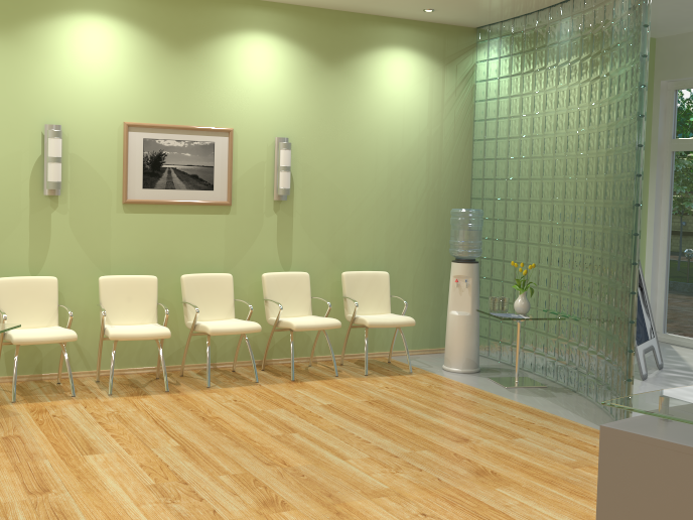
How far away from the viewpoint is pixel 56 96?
23.8 ft

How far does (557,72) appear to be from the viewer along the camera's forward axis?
797cm

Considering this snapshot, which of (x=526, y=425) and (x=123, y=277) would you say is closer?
(x=526, y=425)

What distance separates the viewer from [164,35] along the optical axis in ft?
25.0

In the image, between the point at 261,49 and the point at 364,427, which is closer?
the point at 364,427

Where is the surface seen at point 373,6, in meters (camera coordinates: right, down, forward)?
(0.25, -2.34, 8.22)

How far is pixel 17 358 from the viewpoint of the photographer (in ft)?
21.9

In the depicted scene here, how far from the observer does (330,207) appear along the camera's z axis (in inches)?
336

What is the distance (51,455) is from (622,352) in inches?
153

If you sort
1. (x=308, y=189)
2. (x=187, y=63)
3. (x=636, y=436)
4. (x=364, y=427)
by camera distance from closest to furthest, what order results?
(x=636, y=436)
(x=364, y=427)
(x=187, y=63)
(x=308, y=189)

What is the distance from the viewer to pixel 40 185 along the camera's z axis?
7243 mm

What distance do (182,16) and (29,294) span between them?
2.72 m

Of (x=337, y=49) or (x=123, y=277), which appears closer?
(x=123, y=277)

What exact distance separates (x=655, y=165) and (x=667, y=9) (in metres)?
2.16

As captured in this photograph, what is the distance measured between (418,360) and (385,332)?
1.41 ft

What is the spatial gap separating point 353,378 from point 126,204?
249cm

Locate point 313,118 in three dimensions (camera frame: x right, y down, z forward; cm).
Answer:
(-31, -134, 839)

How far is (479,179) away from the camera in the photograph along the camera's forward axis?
917 cm

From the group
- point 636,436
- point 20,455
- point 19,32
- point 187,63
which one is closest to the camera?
point 636,436

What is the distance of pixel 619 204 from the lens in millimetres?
6693

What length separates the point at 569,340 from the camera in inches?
305

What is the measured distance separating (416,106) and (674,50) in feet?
11.0

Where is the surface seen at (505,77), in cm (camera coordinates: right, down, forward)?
(155, -179, 877)
